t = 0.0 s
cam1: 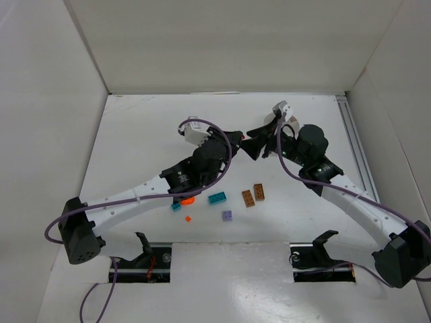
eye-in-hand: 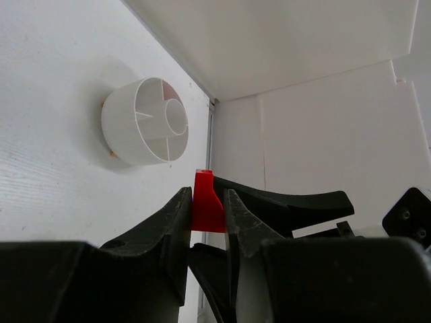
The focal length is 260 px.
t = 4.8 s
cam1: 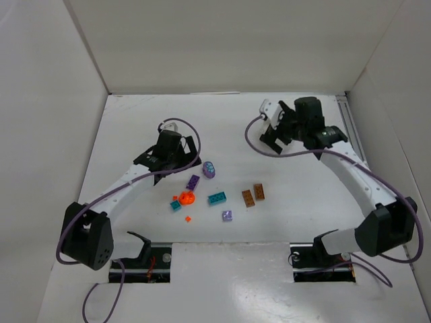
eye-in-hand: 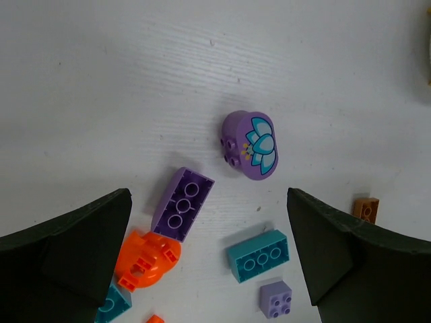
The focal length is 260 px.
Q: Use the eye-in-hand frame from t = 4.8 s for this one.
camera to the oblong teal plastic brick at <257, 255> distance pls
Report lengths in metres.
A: 0.277 meters.
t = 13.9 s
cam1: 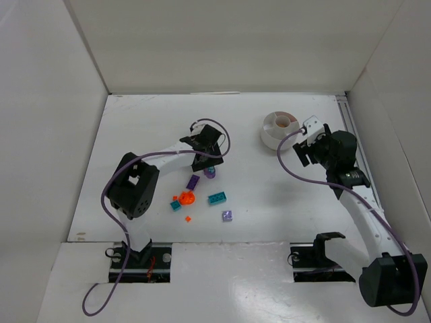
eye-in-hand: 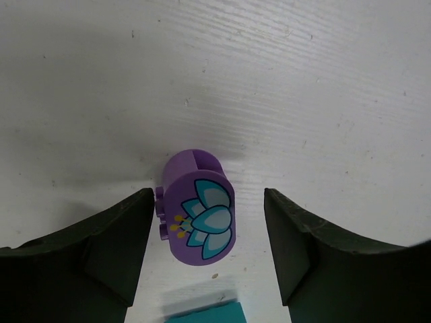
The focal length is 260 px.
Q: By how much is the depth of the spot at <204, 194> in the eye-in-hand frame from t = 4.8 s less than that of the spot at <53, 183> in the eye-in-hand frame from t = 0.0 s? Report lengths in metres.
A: 0.127 meters.
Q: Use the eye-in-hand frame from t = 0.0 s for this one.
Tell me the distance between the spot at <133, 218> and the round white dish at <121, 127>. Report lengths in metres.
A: 0.178 meters.
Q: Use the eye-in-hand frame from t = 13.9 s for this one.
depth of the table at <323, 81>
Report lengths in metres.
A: 0.162 meters.
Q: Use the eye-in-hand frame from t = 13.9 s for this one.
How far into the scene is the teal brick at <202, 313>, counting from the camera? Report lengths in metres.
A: 0.214 meters.
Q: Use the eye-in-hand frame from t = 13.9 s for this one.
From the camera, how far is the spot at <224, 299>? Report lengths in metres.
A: 0.221 meters.
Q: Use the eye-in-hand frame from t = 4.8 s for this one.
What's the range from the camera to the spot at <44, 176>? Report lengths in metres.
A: 0.206 meters.
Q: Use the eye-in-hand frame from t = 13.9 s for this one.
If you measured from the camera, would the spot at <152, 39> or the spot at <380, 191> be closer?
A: The spot at <152, 39>.
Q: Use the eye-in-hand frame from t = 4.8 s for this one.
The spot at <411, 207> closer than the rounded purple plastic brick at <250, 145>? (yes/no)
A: No.
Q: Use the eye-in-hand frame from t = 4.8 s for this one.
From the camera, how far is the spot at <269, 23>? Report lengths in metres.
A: 0.246 meters.
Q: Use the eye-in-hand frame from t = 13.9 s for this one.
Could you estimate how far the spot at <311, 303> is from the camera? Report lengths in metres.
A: 0.077 meters.
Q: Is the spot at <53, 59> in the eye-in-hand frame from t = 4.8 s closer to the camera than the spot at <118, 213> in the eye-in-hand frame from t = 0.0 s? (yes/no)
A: Yes.
